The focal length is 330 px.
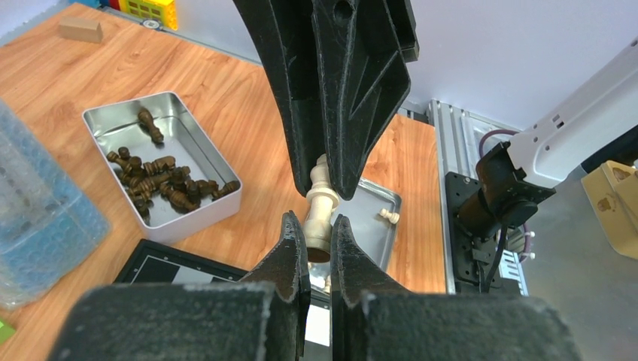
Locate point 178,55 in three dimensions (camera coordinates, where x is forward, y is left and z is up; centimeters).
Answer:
(57.1, 25.8, 22.7)

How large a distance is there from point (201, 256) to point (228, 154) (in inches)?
6.64

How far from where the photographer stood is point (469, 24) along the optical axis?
1.923 feet

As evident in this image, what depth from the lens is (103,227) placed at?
0.346 m

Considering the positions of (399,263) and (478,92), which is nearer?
(399,263)

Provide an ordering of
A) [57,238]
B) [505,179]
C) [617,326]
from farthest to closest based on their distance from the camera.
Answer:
[617,326] > [505,179] > [57,238]

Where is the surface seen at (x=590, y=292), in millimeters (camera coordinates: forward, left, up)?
(501, -414, -170)

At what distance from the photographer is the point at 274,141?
51.2 centimetres

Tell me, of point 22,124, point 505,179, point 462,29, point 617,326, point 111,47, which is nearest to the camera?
point 22,124

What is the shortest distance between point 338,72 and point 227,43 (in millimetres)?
640

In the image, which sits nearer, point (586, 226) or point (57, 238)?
point (57, 238)

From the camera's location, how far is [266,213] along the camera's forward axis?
1.415ft

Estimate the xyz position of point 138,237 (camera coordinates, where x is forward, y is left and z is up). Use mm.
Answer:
(367, 212, -61)

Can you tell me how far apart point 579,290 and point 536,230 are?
0.348ft

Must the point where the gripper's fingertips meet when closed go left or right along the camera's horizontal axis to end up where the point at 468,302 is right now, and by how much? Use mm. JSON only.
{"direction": "right", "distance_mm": 16}

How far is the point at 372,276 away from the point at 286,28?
120 mm

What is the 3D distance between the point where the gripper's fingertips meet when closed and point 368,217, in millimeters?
330

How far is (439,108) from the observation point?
0.698m

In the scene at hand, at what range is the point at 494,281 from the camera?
0.459 meters

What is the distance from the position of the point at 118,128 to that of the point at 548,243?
686 mm

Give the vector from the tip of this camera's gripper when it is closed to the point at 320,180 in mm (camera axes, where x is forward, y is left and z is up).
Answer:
(6, 1, 19)

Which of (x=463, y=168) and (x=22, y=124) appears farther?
(x=463, y=168)

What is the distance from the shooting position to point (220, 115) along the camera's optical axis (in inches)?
20.18

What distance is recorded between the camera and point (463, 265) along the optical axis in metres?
0.461

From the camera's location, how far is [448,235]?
0.496m

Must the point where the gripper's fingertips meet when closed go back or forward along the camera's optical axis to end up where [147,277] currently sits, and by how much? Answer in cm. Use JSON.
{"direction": "forward", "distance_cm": 17.7}

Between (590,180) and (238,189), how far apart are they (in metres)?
0.691
